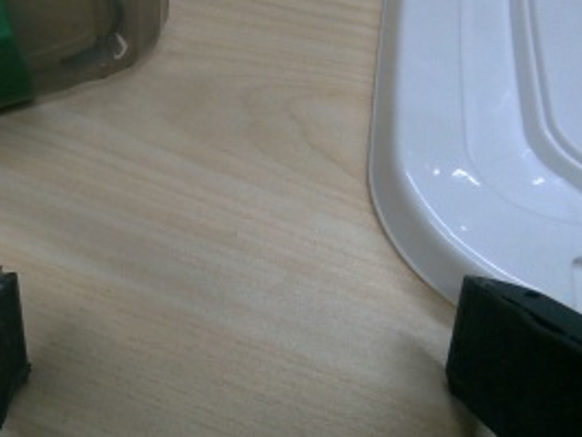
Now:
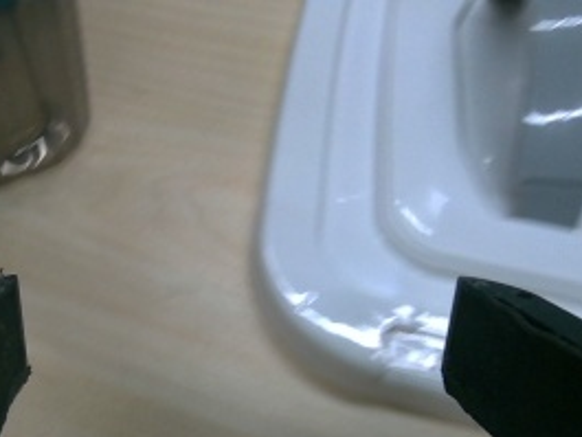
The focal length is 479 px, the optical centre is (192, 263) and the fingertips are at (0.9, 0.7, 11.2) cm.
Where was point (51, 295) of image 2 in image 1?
[129, 216]
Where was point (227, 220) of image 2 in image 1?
[336, 136]
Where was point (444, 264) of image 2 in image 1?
out of view
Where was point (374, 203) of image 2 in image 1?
[520, 111]
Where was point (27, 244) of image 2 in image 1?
[96, 158]
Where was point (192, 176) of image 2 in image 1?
[289, 86]
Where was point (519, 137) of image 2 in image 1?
out of view
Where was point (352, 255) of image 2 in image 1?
[504, 175]
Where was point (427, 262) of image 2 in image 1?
out of view
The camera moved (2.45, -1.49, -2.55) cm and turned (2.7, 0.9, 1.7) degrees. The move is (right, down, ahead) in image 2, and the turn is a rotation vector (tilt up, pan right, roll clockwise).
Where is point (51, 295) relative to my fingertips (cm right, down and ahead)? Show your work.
Same point in image 1: (129, 216)
Lens distortion: small
Without the rotation = (129, 216) rotated by (-2.7, -0.9, -1.7) degrees = (121, 241)
Disparity in x = 121 - 51 = 70 px
Pixels from centre = 121 - 192 = -71 px
Depth = (focal length * move right - pixels from centre * move ahead) / disparity = (479 * 2.45 - (-71) * (-2.55)) / 70 = (1173.55 - 181.05) / 70 = 992.5 / 70 = 14.2 cm
Right of the camera = (x - centre x) * depth / focal length = (51 - 192) * 14.2 / 479 = -4.2 cm
Down from the camera = (y - centre y) * depth / focal length = (295 - 263) * 14.2 / 479 = 0.9 cm
From the fingertips = (right, down, depth) - fingertips = (-4.2, 0.9, 14.2) - (0.9, 0.7, 11.2) = (-5.1, 0.2, 3.0) cm
Between the fingers? no
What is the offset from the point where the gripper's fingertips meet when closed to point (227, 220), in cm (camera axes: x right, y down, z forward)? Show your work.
Same point in image 1: (336, 136)
Lens distortion: small
Without the rotation = (336, 136) rotated by (-2.7, -0.9, -1.7) degrees = (323, 156)
Disparity in x = 323 - 227 = 96 px
Pixels from centre = 323 - 192 = 131 px
Depth = (focal length * move right - pixels from centre * move ahead) / disparity = (479 * 2.45 - 131 * (-2.55)) / 96 = (1173.55 - (-334.05)) / 96 = 1507.6 / 96 = 15.7 cm
Right of the camera = (x - centre x) * depth / focal length = (227 - 192) * 15.7 / 479 = 1.1 cm
Down from the camera = (y - centre y) * depth / focal length = (220 - 263) * 15.7 / 479 = -1.4 cm
From the fingertips = (right, down, depth) - fingertips = (1.1, -1.4, 15.7) - (0.9, 0.7, 11.2) = (0.2, -2.1, 4.5) cm
Between the fingers? no
